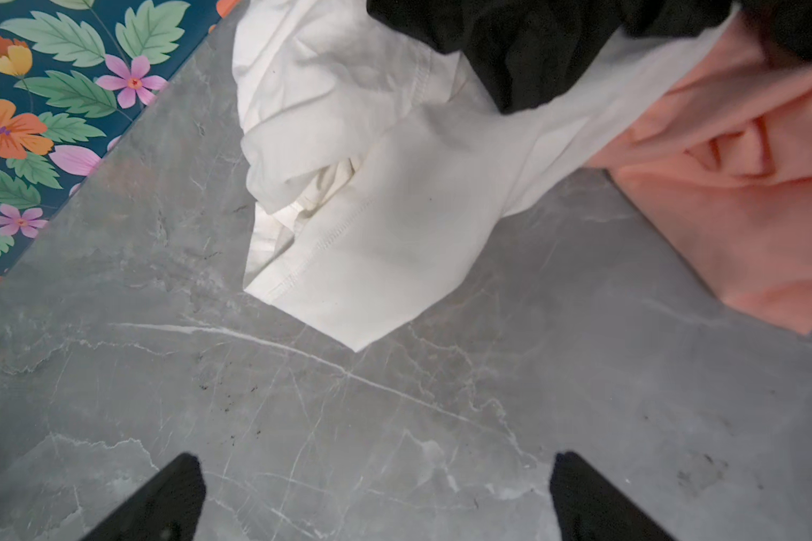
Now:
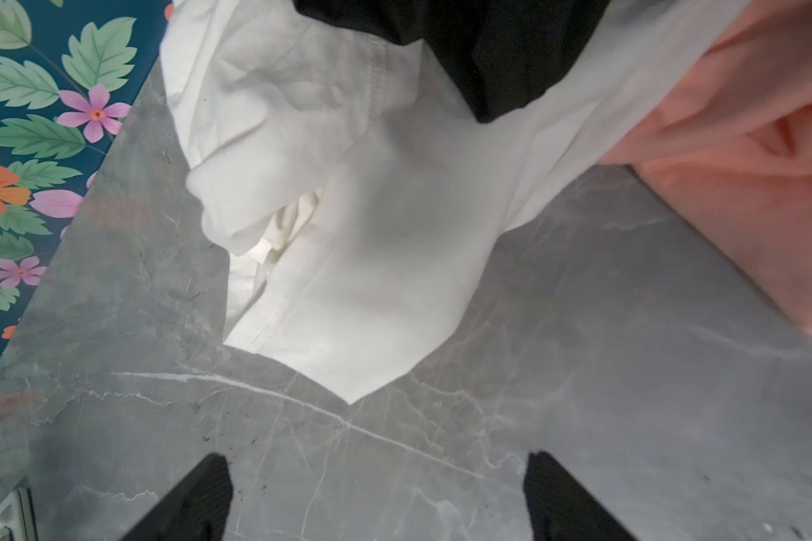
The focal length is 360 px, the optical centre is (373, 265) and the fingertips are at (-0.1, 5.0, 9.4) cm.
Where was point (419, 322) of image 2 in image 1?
[429, 277]
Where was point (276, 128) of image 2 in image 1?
[341, 97]
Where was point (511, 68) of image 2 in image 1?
[532, 75]
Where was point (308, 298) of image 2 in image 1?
[334, 251]
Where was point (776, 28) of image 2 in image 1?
[713, 81]
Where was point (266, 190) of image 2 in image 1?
[323, 146]
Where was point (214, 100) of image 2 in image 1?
[285, 71]
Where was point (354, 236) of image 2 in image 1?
[385, 200]
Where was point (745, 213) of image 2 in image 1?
[685, 209]
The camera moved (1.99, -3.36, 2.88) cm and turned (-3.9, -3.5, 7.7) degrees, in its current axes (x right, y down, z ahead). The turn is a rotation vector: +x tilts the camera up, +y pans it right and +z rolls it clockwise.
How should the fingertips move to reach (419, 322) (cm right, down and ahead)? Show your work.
Same point in image 1: (429, 277)
Lens distortion: small
Without the rotation = (429, 277) rotated by (3.9, 3.5, -7.7) degrees = (451, 243)
Parallax in y = 243 - 322 = -79 px
Pixels from centre = 243 - 265 = -22 px
Depth = (focal length · move down - pixels from centre · move ahead) / parallax = (360 · (-3.36) - (-22) · 2.88) / (-79) = (-1209.6 - (-63.36)) / (-79) = -1146.24 / (-79) = 14.5 cm
Right of the camera = (x - centre x) · depth / focal length = (419 - 373) · 14.5 / 360 = 1.9 cm
Down from the camera = (y - centre y) · depth / focal length = (322 - 265) · 14.5 / 360 = 2.3 cm
From the fingertips = (right, down, depth) - fingertips = (1.9, 2.3, 14.5) - (-0.1, 5.0, 9.4) = (2.0, -2.7, 5.1) cm
Is that point where the fingertips would close? no
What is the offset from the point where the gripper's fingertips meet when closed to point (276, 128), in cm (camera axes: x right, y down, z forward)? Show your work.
Same point in image 1: (341, 97)
Lens distortion: small
Without the rotation = (341, 97) rotated by (3.9, 3.5, -7.7) degrees = (338, 72)
Parallax in x = 338 - 276 = 62 px
Pixels from centre = 338 - 373 = -35 px
Depth = (focal length · move right - pixels from centre · move ahead) / parallax = (360 · 1.99 - (-35) · 2.88) / 62 = (716.4 - (-100.8)) / 62 = 817.2 / 62 = 13.2 cm
Right of the camera ≈ -3.6 cm
Down from the camera ≈ -4.7 cm
From the fingertips = (right, down, depth) - fingertips = (-3.6, -4.7, 13.2) - (-0.1, 5.0, 9.4) = (-3.5, -9.7, 3.8) cm
Is that point where the fingertips would close? no
